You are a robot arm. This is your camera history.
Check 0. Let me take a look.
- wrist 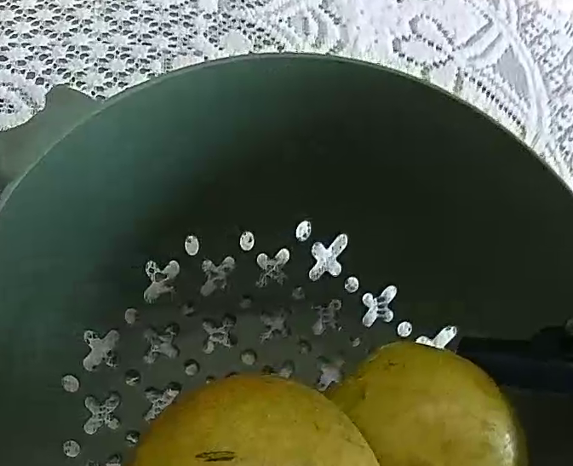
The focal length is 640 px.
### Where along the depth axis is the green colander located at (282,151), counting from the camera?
Roughly 19.8 centimeters.

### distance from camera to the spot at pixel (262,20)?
Somewhere near 28.9 centimeters.

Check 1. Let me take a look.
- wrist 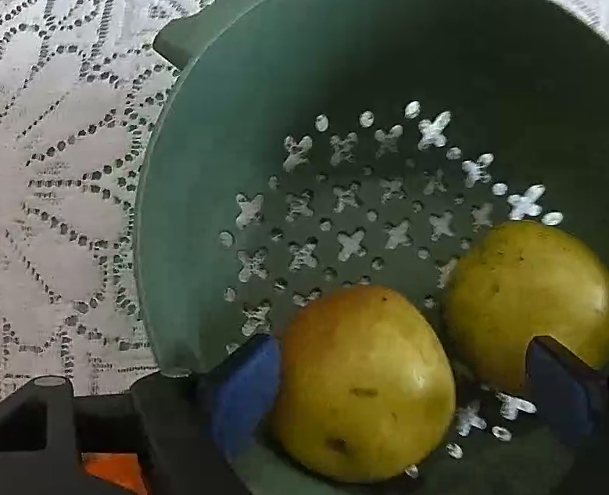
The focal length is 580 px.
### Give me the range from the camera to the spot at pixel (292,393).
Looks like 16.8 centimeters.

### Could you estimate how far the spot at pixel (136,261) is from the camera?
Close to 14.0 centimeters.

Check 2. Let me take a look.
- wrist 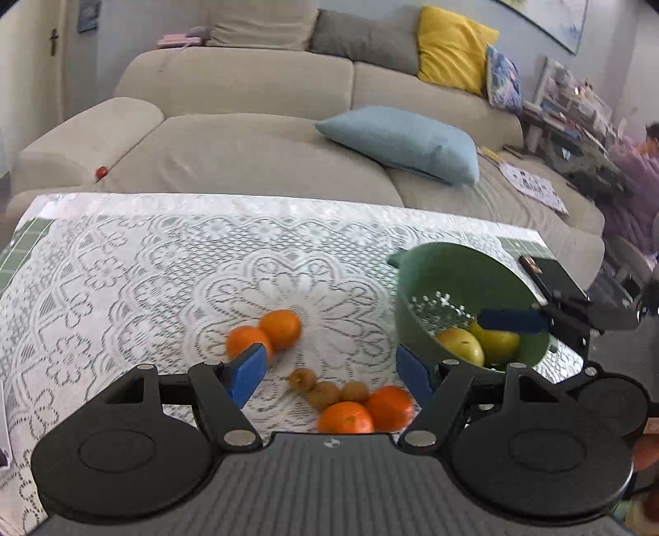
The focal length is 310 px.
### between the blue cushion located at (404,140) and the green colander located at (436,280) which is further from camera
Farther: the blue cushion

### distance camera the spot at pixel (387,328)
Estimated at 35.7 centimeters.

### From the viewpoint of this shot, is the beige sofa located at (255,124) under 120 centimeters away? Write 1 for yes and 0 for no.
1

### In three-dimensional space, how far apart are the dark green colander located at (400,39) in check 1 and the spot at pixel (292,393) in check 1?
It comes to 13.3 centimeters.

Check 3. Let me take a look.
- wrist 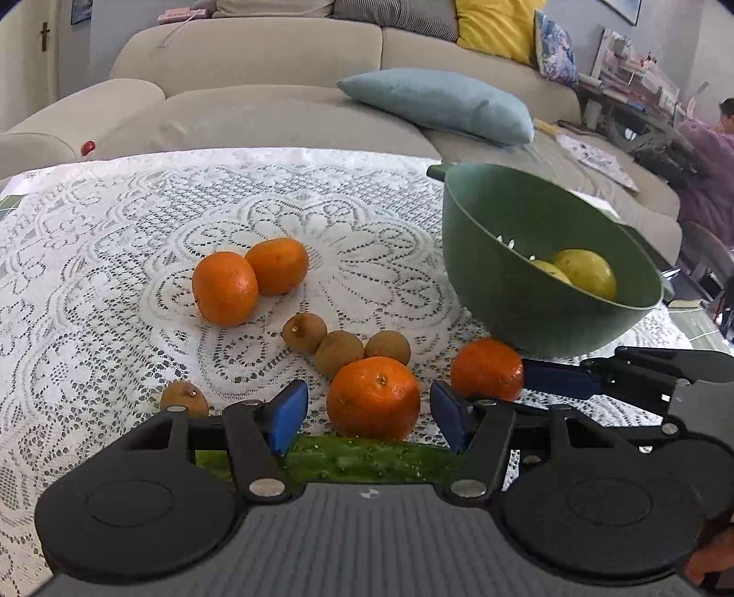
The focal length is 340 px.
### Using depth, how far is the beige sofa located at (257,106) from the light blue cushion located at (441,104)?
Looks like 39.0 centimeters.

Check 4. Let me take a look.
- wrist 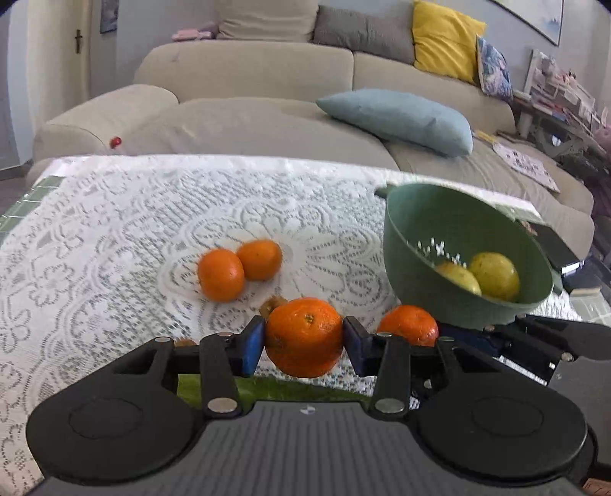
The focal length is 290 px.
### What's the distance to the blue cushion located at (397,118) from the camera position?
It's about 67.0 centimeters away.

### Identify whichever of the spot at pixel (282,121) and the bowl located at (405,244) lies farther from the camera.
The spot at pixel (282,121) is farther.

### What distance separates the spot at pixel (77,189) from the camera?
36.8 centimeters.

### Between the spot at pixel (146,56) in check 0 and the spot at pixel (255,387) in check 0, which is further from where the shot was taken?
I'd go with the spot at pixel (146,56) in check 0.

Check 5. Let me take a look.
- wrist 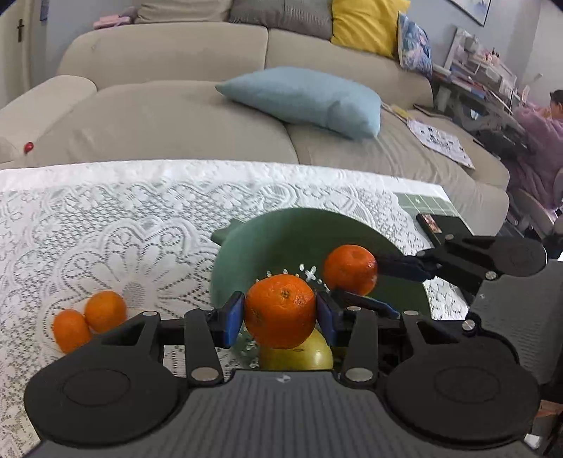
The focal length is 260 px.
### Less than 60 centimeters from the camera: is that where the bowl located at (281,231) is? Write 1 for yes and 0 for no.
1

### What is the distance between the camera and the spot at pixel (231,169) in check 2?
I'd estimate 60.5 centimeters.

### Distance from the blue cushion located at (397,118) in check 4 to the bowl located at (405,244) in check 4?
Close to 60.4 centimeters.

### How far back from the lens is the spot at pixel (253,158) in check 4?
Its depth is about 50.9 centimeters.

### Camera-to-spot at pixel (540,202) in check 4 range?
It's roughly 68.0 centimeters from the lens.

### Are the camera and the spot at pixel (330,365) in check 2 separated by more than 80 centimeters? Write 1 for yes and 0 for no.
0

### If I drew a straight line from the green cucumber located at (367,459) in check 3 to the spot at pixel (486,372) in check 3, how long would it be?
~8.8 centimeters

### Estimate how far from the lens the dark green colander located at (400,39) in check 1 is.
20.8 centimeters or so.

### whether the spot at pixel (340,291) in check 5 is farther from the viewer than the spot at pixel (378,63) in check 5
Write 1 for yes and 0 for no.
0

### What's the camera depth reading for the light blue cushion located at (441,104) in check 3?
Estimated at 63.1 centimeters.

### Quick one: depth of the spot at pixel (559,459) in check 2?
4.3 centimeters, roughly.

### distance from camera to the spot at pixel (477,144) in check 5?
That's 91.9 centimeters.

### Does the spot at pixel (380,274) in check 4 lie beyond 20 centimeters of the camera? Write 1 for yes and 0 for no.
1

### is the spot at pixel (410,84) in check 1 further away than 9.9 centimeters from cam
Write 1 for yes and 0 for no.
1

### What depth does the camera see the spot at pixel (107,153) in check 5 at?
The spot at pixel (107,153) in check 5 sits about 42.9 centimeters away.

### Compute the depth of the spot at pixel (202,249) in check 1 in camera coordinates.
19.9 centimeters.

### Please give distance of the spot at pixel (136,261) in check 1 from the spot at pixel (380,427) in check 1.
I get 8.2 centimeters.

